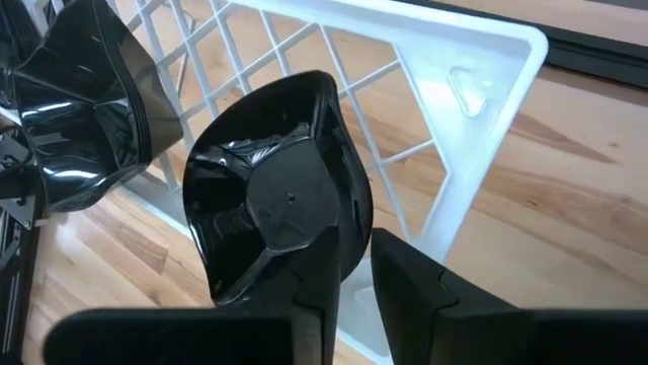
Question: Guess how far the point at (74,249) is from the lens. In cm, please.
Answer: Around 52.5 centimetres.

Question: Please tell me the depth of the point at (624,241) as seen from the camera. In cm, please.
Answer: Close to 21.9 centimetres.

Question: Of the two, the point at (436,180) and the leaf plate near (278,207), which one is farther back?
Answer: The point at (436,180) is more distant.

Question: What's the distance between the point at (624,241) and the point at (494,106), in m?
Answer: I'd say 0.183 metres.

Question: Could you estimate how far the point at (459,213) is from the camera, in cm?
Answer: Its depth is about 12.8 centimetres.

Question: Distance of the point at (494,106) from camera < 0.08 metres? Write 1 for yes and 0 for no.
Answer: 0

